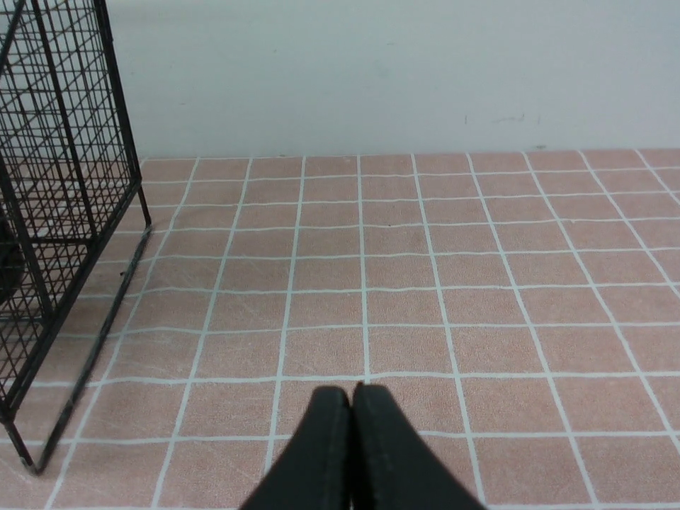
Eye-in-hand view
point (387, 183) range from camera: 55.0 centimeters
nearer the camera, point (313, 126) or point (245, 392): point (245, 392)
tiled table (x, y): (500, 283)
